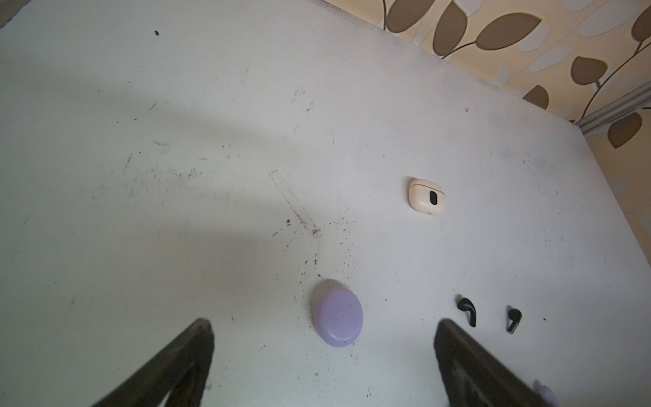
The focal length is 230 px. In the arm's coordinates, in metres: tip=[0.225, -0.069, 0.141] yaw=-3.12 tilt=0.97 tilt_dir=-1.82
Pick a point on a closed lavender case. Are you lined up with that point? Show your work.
Closed lavender case: at (338, 314)
Spot straight below the gripper: (270, 329)
Error right in the image ≈ 0.059 m
Error up in the image ≈ 0.011 m
Image right, in the arm's axes = (cos(yaw), sin(yaw)) = (cos(-3.12), sin(-3.12)) = (-1.000, -0.022)
Image up, in the arm's axes = (-sin(yaw), cos(yaw)) = (0.022, -1.000)
Move = error right × image right + error up × image up = 0.059 × (-1.000, -0.022) + 0.011 × (0.022, -1.000) = (-0.059, -0.012) m
Goal = tip + move = (0.225, -0.069) + (-0.059, -0.012) = (0.166, -0.081) m
Distance to move = √((-0.059)² + (-0.012)²) = 0.060 m
Lined up (within 0.02 m)? 0.060 ≥ 0.02, so no
